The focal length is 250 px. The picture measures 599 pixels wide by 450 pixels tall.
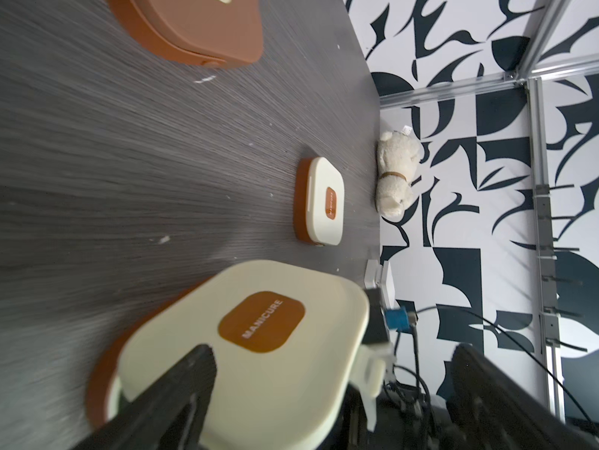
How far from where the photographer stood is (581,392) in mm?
575

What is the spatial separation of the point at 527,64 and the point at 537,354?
0.74m

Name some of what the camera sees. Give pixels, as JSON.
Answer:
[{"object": "lid", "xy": [261, 323]}]

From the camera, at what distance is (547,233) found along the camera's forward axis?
0.62 metres

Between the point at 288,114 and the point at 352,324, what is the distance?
0.802 feet

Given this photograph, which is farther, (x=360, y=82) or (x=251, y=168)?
(x=360, y=82)

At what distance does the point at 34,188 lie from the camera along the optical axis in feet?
0.40

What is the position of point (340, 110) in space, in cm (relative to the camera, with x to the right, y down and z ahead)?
(7.9, -20.6, 46.8)

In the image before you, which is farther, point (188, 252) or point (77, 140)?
point (188, 252)

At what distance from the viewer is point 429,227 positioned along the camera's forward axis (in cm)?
76.8

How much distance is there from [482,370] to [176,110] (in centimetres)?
20.7

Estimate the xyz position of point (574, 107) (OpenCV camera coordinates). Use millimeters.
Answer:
(758, -305, 601)

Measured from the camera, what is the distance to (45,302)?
125mm

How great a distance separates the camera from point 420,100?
0.80 meters

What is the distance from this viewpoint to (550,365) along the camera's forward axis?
605 mm

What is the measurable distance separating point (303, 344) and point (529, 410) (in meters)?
0.09

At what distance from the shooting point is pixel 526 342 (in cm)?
63.8

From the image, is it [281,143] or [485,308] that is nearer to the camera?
[281,143]
